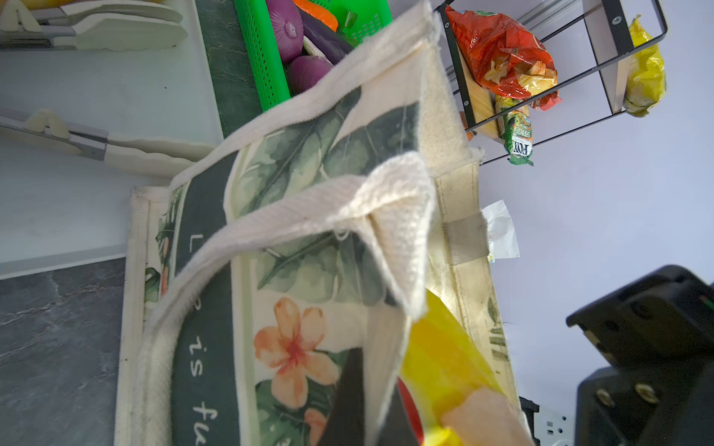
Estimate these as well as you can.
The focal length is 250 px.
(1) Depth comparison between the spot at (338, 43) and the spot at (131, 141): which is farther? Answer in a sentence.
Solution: Of the spot at (338, 43) and the spot at (131, 141), the one sitting further away is the spot at (338, 43).
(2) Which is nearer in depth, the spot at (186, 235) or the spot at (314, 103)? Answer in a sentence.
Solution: Comparing the spot at (186, 235) and the spot at (314, 103), the smaller distance from the camera belongs to the spot at (314, 103).
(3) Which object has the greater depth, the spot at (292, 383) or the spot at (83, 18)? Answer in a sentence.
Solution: Of the spot at (292, 383) and the spot at (83, 18), the more distant from the viewpoint is the spot at (83, 18).
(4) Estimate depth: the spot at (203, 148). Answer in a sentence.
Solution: Relative to the camera, the spot at (203, 148) sits at a depth of 24.5 cm.
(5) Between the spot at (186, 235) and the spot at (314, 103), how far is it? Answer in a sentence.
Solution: Measured in 3D, the distance from the spot at (314, 103) to the spot at (186, 235) is 11.9 cm.
